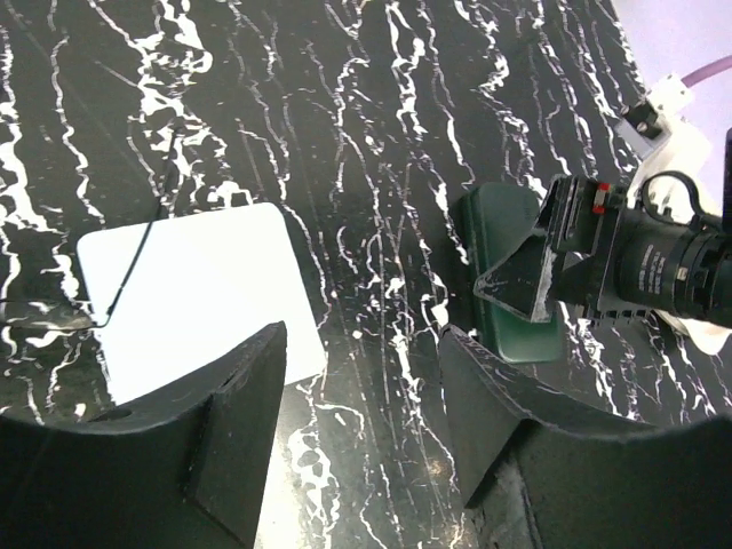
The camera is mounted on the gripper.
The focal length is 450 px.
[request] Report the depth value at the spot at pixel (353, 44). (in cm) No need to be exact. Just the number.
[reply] 41
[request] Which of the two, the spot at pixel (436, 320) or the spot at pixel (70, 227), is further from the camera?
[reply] spot at pixel (436, 320)
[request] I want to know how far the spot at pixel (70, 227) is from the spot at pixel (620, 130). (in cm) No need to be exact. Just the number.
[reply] 37
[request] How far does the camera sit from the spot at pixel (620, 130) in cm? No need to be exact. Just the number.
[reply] 30
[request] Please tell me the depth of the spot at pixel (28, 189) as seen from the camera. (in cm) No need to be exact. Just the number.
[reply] 28
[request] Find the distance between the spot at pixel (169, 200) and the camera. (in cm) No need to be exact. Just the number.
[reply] 32
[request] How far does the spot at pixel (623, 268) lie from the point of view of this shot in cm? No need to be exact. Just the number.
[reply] 29
